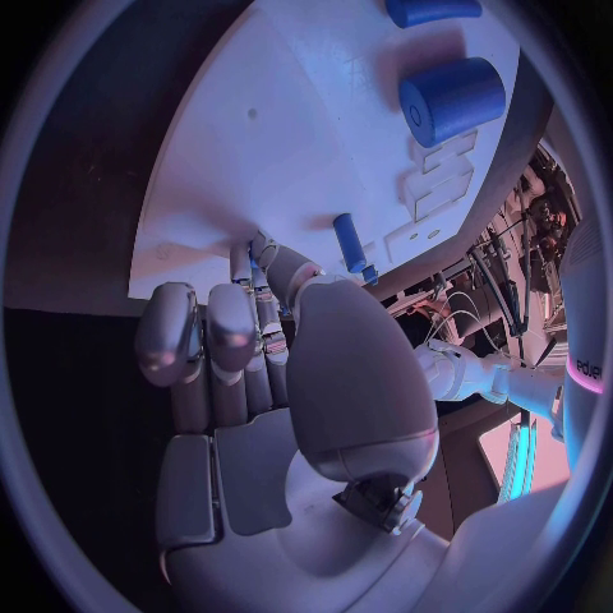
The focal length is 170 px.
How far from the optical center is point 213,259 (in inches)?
5.70

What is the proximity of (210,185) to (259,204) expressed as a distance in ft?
0.120

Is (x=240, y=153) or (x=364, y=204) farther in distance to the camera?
(x=364, y=204)

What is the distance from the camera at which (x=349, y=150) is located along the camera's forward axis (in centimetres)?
9.1

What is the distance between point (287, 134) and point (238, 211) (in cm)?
5.4

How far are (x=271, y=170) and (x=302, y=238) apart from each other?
7.4 cm

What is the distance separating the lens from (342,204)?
0.446ft

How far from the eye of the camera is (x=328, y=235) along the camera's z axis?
0.556 feet

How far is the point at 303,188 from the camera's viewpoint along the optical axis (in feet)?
0.362

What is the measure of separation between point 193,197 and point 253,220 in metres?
0.047

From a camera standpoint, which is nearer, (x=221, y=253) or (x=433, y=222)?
(x=221, y=253)

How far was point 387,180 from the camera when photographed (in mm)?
121

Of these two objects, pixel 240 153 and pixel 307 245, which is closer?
pixel 240 153

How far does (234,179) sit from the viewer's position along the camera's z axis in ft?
0.284

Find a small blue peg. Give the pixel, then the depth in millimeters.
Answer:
[348,244], 125 millimeters

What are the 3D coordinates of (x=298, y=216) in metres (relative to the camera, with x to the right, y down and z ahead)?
(-0.003, -0.059, 0.134)

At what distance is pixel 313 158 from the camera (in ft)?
0.302

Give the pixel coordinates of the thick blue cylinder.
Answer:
[450,97]

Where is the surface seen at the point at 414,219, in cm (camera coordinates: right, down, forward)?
(11.4, -7.0, 14.3)
